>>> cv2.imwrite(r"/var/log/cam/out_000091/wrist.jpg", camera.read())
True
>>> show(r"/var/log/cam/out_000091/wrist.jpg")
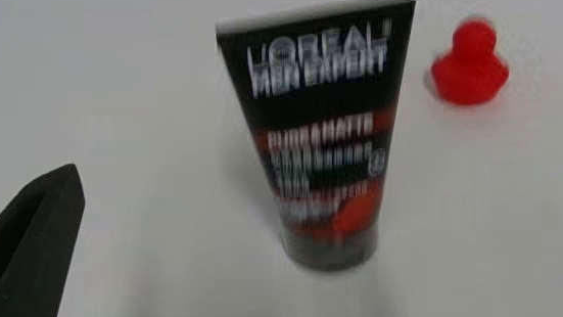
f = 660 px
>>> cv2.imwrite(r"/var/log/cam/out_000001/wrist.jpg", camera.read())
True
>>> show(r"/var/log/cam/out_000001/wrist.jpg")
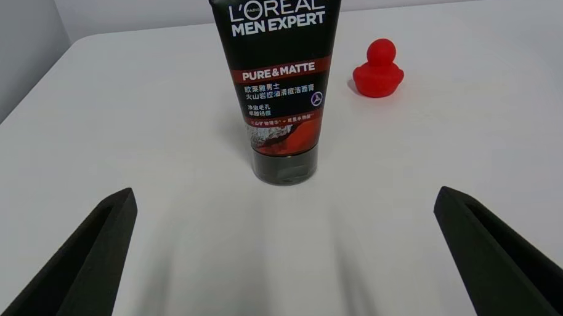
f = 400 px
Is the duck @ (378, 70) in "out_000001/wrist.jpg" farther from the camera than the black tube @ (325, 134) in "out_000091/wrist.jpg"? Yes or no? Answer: Yes
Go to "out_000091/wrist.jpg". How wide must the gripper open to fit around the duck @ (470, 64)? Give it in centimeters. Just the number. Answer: 4.1
